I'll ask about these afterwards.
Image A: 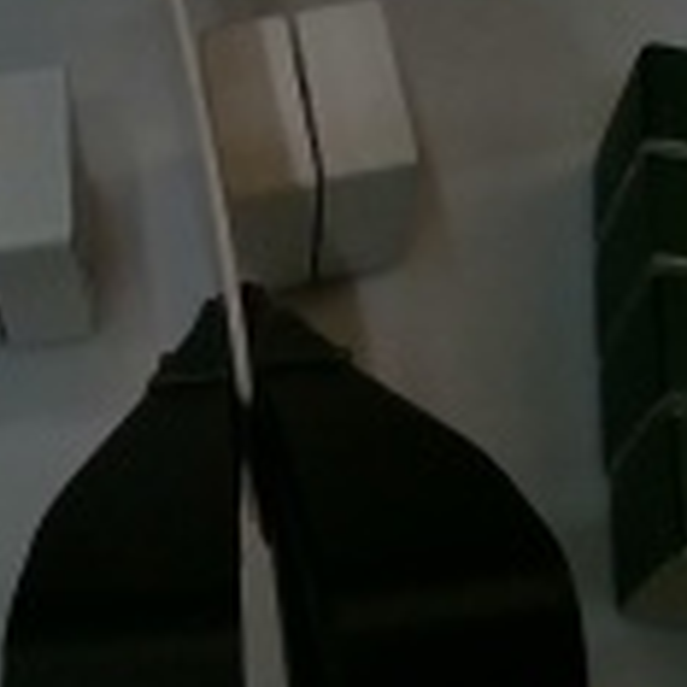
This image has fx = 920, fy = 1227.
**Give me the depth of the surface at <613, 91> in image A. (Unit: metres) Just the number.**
0.273

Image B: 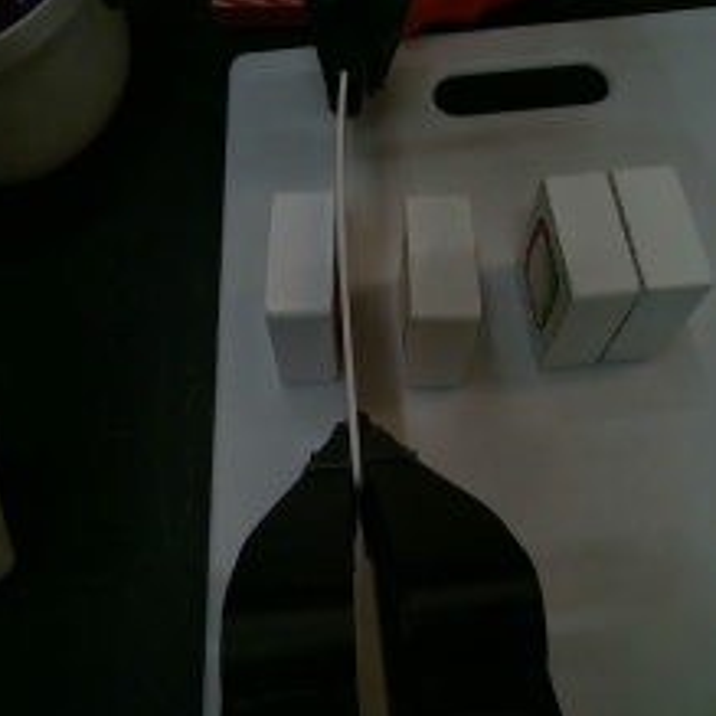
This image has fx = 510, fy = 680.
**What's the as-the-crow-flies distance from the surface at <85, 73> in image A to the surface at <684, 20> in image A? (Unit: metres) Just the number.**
0.181

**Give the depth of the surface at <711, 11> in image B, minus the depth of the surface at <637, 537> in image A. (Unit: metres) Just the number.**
0.060

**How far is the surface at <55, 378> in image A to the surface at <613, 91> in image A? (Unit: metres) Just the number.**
0.169

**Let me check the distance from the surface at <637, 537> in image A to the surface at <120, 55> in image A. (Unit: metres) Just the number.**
0.168

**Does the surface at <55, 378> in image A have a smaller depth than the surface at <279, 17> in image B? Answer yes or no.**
Yes.

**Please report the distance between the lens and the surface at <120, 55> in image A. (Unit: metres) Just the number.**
0.264

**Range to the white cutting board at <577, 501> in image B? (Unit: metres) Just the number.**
0.181

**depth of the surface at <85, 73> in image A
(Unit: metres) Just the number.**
0.262

